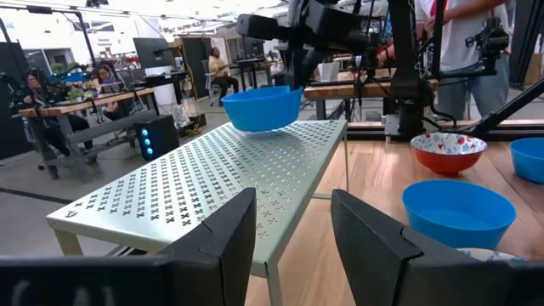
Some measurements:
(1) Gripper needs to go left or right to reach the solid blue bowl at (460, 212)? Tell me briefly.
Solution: It's right for the solid blue bowl at (460, 212).
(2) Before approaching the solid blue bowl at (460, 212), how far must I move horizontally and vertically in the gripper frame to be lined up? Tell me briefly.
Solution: Move 25.6 centimeters to the right and 15.5 centimeters down.
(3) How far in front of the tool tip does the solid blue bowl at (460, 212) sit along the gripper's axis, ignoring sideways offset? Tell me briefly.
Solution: Approximately 24.4 centimeters.
